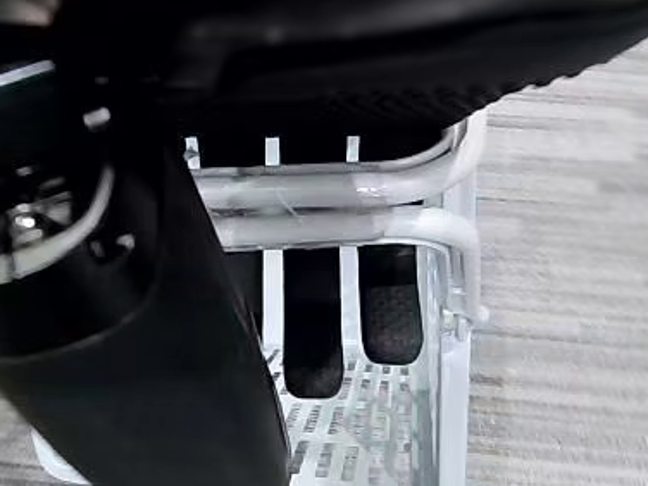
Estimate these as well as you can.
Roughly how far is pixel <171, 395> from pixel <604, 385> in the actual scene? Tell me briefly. roughly 65.8 cm
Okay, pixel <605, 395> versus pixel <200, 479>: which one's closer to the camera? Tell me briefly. Pixel <200, 479>, by the look of it.
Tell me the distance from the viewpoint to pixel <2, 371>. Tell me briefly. About 4.7 cm from the camera.
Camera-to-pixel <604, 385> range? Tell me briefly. Roughly 61.0 cm.
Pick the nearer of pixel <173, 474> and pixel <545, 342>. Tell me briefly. Pixel <173, 474>, I think.
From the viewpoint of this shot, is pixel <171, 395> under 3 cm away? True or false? False
